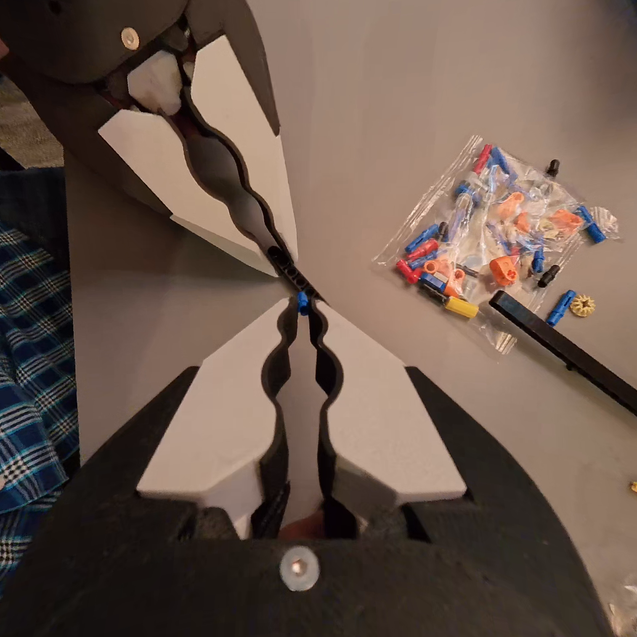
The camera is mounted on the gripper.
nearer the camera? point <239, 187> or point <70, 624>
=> point <70, 624>
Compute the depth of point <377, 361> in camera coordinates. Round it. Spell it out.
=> ten centimetres
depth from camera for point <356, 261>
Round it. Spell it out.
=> twenty centimetres
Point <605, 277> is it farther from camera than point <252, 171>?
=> yes
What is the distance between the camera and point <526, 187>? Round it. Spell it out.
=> twenty-two centimetres
